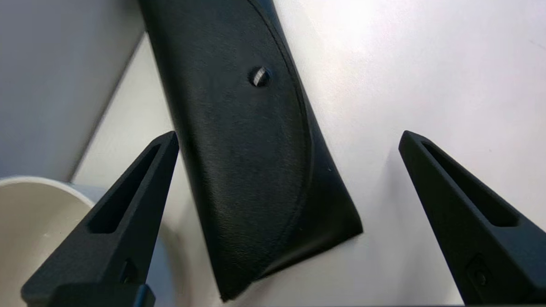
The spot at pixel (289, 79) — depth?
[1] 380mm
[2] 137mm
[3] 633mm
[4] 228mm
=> 2
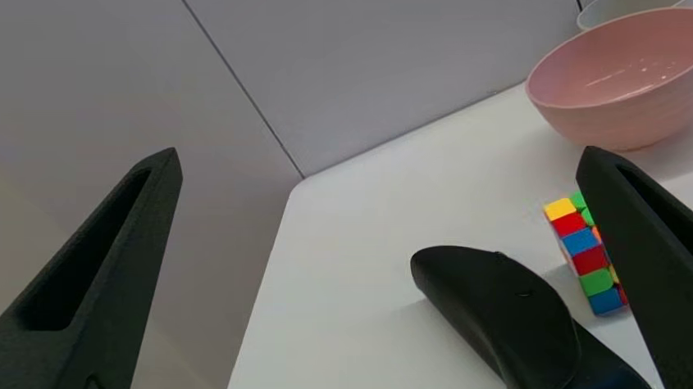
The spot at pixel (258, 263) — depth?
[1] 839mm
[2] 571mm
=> 1
